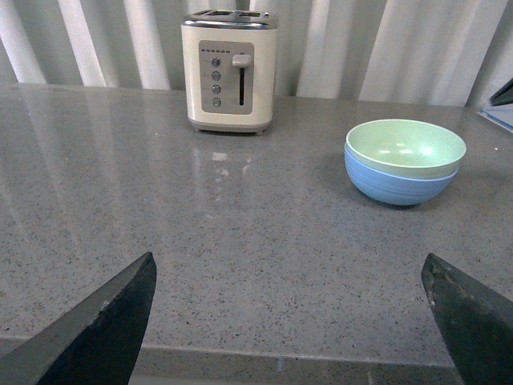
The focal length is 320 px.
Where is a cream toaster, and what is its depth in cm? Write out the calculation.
Position in the image: (230, 70)
Endpoints: (185, 69), (275, 73)
Apparent size = √((275 − 185)² + (73 − 69)²) = 90 px
Actual size ≈ 14.2 cm
Depth = focal length × actual size ÷ apparent size = 320 × 14.2 ÷ 90 = 50.5 cm
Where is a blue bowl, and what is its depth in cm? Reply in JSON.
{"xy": [398, 184], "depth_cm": 34.6}
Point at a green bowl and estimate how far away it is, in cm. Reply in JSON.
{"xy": [405, 147], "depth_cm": 44.2}
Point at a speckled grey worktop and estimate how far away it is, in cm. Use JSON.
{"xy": [240, 249], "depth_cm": 31.7}
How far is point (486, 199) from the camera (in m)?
0.415
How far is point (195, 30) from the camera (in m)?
0.462
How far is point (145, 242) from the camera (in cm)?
32.0
